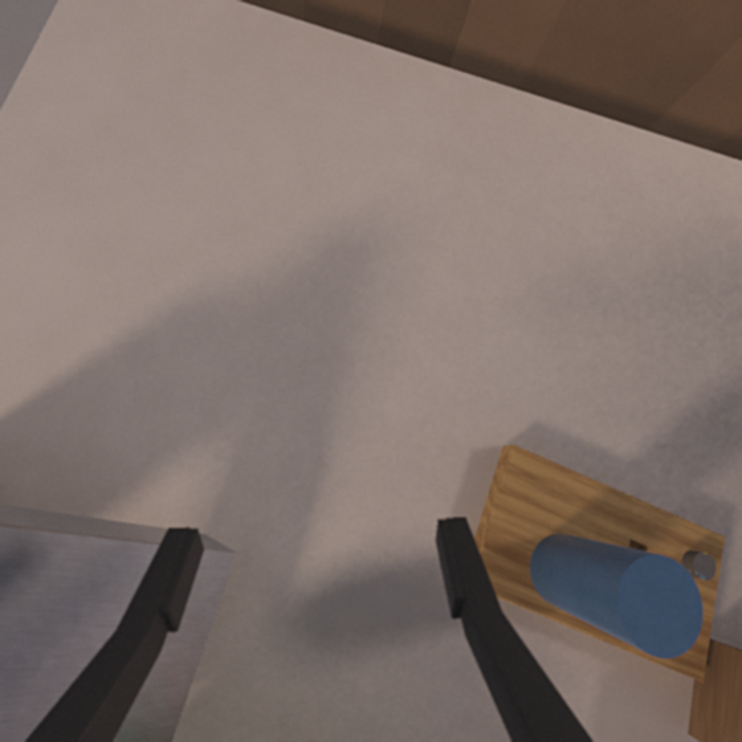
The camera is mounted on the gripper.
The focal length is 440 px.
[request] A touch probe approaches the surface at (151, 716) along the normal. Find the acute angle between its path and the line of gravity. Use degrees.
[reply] 38 deg
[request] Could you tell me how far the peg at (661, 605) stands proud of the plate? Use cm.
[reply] 6.3 centimeters
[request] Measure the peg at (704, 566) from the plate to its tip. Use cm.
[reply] 0.7 centimeters
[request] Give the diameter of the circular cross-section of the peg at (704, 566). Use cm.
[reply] 1.4 centimeters
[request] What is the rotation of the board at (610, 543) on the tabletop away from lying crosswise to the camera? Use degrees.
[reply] 22 deg
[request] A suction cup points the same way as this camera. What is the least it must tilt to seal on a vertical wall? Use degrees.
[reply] 74 deg
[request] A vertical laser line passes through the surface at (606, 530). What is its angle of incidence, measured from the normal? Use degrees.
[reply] 0 deg
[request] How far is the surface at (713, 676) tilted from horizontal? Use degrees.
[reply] 90 deg
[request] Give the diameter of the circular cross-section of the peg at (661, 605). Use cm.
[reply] 3.5 centimeters
